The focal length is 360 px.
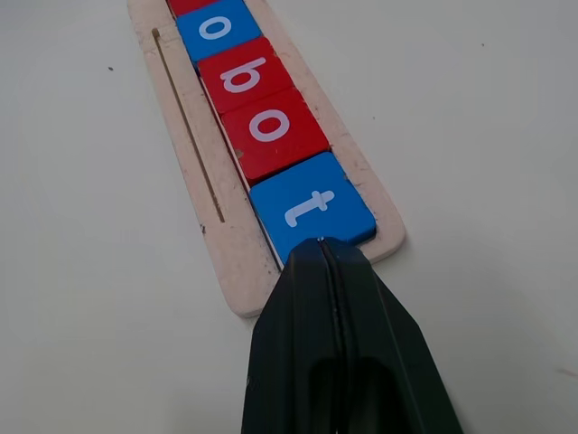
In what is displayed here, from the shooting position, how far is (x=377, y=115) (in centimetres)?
13.1

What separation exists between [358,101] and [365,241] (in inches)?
2.29

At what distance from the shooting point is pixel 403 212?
114 mm

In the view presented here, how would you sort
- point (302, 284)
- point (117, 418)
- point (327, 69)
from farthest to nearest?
1. point (327, 69)
2. point (117, 418)
3. point (302, 284)

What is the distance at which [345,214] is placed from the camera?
107 millimetres

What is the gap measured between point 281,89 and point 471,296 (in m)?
0.093

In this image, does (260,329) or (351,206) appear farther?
(351,206)

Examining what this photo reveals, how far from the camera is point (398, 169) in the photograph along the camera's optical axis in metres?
0.121

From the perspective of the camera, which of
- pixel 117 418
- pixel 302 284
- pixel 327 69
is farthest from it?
pixel 327 69

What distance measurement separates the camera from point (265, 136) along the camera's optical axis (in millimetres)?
122

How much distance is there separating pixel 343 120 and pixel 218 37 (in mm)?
63

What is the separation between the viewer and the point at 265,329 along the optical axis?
0.073 metres

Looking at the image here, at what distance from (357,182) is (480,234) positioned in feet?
0.133

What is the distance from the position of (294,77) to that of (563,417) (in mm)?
129

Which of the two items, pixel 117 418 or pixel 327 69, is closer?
pixel 117 418

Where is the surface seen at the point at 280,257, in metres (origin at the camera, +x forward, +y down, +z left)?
(0.103, 0.012, 0.001)

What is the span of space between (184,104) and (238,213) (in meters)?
0.052

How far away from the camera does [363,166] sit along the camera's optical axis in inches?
4.57

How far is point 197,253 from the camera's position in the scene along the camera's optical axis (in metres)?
0.118

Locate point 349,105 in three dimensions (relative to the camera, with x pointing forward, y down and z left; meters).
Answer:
(0.134, -0.042, -0.024)

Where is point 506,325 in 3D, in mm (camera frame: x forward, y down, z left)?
(97, 30, -61)

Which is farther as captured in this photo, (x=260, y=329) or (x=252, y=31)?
(x=252, y=31)

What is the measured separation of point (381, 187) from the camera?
113 mm
